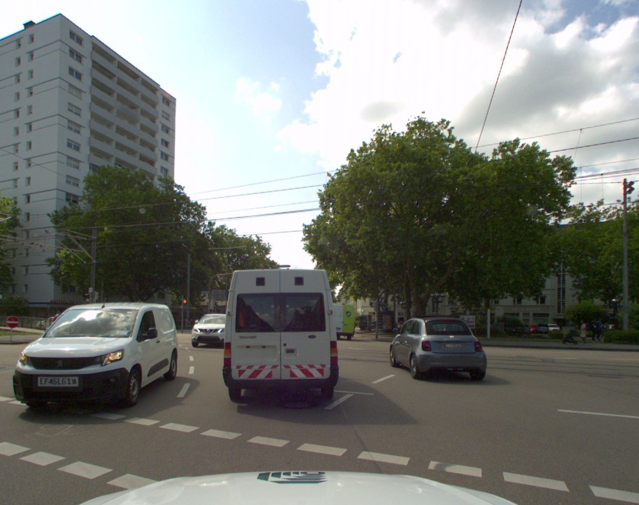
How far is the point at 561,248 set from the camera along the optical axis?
5804 cm

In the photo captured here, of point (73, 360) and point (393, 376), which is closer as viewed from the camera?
point (73, 360)

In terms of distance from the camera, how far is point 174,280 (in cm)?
5696

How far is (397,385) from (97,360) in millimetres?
5918

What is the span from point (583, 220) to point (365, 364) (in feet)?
205

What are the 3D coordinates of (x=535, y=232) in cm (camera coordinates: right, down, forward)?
(1559, -126, 3235)

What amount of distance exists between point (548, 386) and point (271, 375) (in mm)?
6276

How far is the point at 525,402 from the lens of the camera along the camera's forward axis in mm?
7372

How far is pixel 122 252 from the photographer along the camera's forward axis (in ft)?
164

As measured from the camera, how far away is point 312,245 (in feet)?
122

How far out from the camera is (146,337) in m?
7.36

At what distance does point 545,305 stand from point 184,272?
65.0 m

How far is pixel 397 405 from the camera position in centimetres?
687

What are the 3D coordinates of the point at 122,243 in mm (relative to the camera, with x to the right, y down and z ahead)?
(-24140, -1072, 49220)

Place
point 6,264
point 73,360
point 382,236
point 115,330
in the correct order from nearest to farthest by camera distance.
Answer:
point 73,360
point 115,330
point 382,236
point 6,264

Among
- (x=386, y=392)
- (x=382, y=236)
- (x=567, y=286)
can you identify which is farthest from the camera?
(x=567, y=286)

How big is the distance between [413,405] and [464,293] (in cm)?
3963

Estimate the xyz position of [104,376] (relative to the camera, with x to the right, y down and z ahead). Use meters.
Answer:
(-3.46, 1.93, 6.17)

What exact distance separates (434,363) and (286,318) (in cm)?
348

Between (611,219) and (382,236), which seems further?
(611,219)

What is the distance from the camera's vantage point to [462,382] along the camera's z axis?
9365 millimetres

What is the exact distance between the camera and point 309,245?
3866cm
